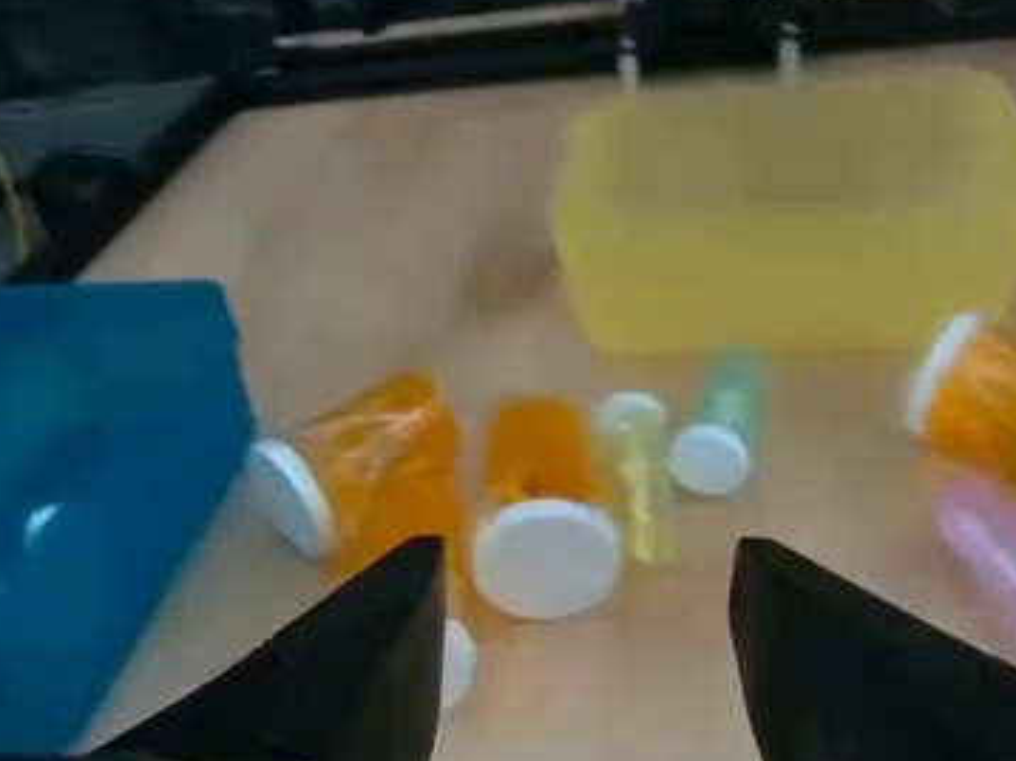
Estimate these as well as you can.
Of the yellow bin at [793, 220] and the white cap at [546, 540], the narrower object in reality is the white cap.
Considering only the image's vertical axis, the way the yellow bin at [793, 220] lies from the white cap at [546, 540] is up.
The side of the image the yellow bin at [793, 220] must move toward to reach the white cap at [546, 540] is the left.
